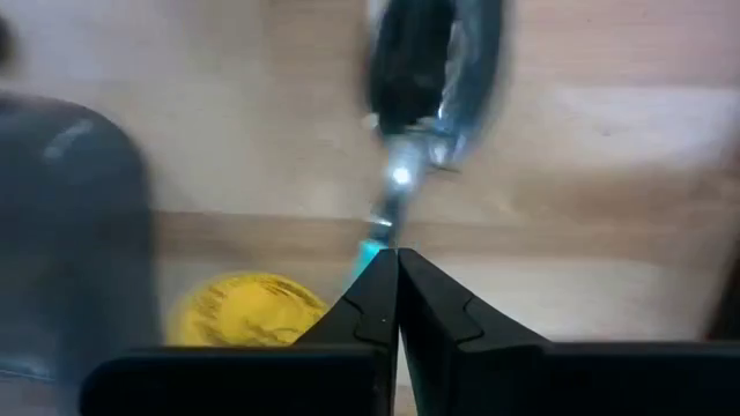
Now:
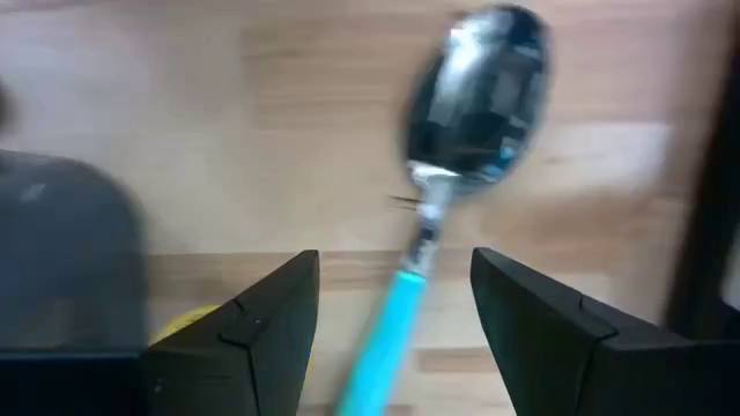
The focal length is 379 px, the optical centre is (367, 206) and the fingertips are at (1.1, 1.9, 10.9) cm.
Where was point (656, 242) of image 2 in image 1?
[720, 229]
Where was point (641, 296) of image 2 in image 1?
[688, 289]
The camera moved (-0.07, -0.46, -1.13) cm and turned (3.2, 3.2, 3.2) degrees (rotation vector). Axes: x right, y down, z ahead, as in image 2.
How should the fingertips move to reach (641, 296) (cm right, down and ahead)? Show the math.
Same point in image 1: (688, 289)
Lens distortion: small
Corrected for the turn = (688, 289) rotated by (-3.2, -3.2, -3.2) degrees = (661, 290)
Parallax in x = 661 - 641 = 20 px
Pixels from centre = 661 - 367 = 294 px
Depth = (focal length · move right - pixels from centre · move ahead) / parallax = (379 · (-0.07) - 294 · (-1.13)) / 20 = (-26.53 - (-332.22)) / 20 = 305.69 / 20 = 15.3 cm
Right of the camera ≈ 11.2 cm
Down from the camera ≈ 3.7 cm
Offset = (right, down, depth) - fingertips = (11.2, 3.7, 15.3) - (1.1, 1.9, 10.9) = (10.1, 1.8, 4.4) cm
Would the fingertips close on that exact spot? no
